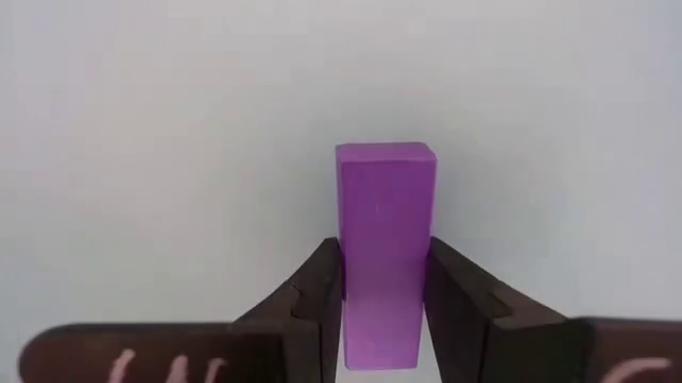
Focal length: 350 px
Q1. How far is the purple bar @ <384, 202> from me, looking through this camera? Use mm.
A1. about 84 millimetres

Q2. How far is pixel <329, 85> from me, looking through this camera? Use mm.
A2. about 106 millimetres

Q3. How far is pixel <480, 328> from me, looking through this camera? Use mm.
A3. about 61 millimetres

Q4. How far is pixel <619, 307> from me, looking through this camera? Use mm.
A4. about 120 millimetres

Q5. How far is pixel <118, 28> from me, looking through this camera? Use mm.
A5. about 105 millimetres

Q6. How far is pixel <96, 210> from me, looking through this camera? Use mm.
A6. about 119 millimetres

